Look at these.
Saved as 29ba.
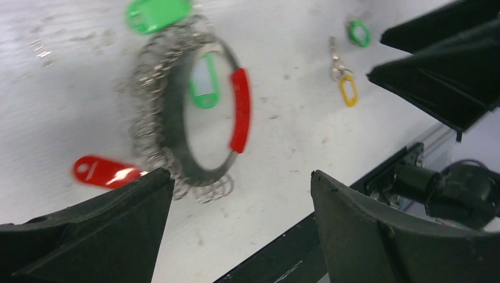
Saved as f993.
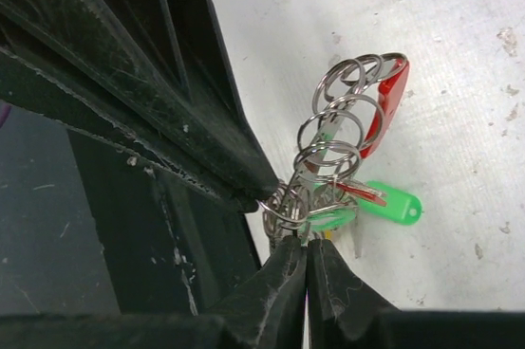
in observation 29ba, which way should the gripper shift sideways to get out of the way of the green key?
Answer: Right.
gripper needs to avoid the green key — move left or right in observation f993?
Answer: Left.
